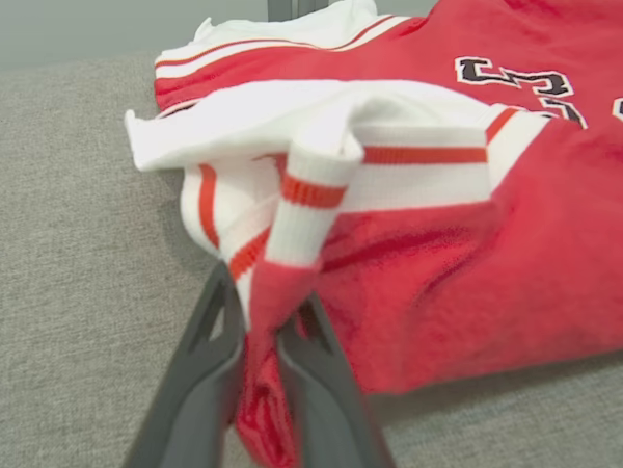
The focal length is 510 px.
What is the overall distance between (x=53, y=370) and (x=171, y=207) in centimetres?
7.9

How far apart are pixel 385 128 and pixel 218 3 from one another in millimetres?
583

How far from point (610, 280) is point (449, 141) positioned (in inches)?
2.52

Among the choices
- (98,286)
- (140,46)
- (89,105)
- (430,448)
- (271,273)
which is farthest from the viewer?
(140,46)

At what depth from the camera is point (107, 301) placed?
0.168 meters

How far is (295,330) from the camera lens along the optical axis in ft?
0.281

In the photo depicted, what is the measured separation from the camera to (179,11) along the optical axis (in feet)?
1.973

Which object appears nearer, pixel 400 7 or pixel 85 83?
pixel 85 83

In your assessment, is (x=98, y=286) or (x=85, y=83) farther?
(x=85, y=83)

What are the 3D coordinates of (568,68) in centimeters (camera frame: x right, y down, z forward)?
(13.1, -8.5, 28.0)

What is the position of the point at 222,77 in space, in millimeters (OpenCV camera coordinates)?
(-45, -79, 255)

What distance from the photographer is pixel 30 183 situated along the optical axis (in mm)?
211

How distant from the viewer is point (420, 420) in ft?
0.479

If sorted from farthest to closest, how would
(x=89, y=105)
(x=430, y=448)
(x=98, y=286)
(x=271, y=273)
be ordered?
(x=89, y=105), (x=98, y=286), (x=430, y=448), (x=271, y=273)

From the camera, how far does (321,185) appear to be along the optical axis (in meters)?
0.079

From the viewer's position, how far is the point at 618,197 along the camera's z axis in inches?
6.58

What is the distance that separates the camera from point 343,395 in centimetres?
7.2

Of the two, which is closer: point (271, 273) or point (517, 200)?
point (271, 273)

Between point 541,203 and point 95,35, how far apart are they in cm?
59.1

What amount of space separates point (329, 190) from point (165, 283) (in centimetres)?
11.1

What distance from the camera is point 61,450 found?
5.22 inches

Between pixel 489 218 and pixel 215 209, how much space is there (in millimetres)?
63

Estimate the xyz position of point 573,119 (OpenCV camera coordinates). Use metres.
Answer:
(0.115, -0.051, 0.242)
